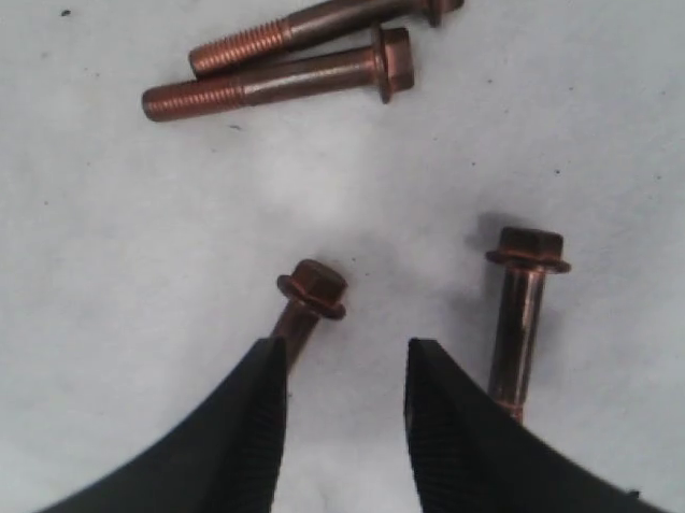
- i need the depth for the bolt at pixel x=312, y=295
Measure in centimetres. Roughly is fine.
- That's 14cm.
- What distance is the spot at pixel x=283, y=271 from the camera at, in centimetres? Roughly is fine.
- It's roughly 15cm from the lens.
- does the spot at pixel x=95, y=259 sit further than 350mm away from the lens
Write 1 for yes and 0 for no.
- 0
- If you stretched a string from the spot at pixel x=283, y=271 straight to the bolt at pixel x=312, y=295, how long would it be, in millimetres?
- Straight line: 15mm.
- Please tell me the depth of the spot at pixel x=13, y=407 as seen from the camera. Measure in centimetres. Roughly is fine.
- Close to 16cm.
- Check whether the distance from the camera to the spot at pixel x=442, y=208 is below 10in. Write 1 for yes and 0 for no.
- 1
